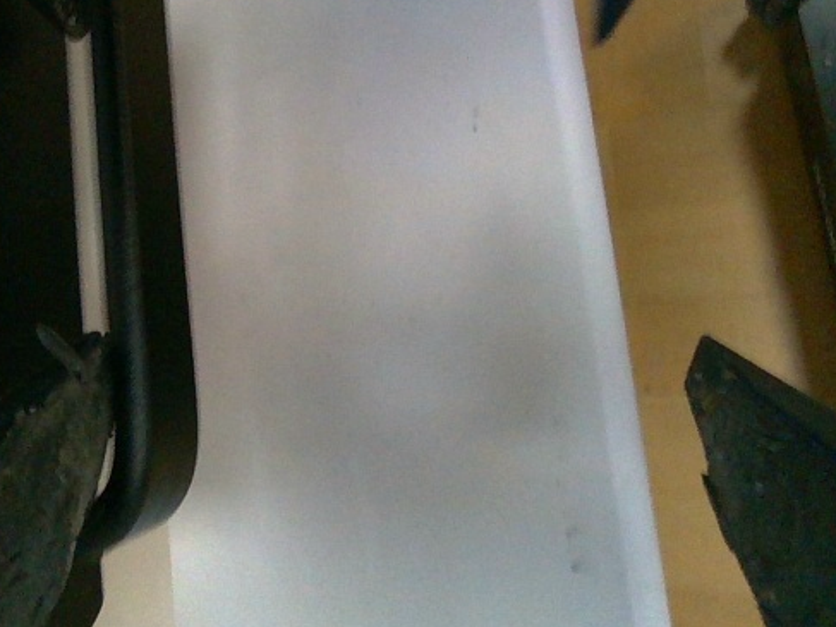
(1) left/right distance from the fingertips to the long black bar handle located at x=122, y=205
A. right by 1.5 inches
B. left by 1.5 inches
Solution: B.
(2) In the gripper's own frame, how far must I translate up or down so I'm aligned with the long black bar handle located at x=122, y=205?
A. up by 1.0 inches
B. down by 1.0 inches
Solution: A.
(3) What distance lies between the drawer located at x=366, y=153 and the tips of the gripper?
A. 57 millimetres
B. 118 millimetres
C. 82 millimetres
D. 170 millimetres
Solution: D.
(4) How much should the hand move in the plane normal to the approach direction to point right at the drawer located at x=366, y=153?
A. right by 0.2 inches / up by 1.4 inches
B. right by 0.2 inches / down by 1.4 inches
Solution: B.
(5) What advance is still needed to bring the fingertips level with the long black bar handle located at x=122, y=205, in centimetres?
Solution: 0.6 centimetres
